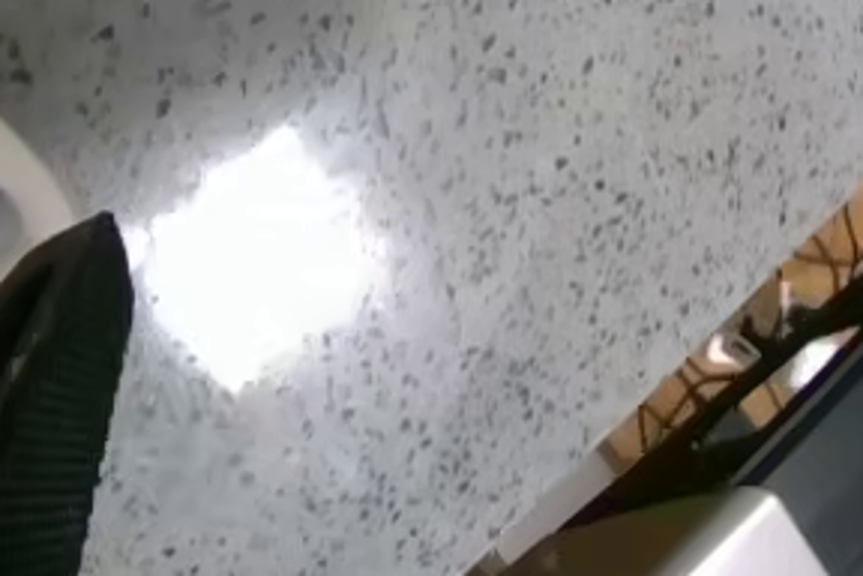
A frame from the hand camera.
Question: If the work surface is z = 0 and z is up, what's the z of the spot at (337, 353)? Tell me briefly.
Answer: Relative to the work surface, the height of the spot at (337, 353) is 0.0 in.

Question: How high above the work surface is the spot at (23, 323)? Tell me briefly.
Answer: Relative to the work surface, the height of the spot at (23, 323) is 3.6 in.

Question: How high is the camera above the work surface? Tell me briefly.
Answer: The lens's height over the work surface is 7.5 in.

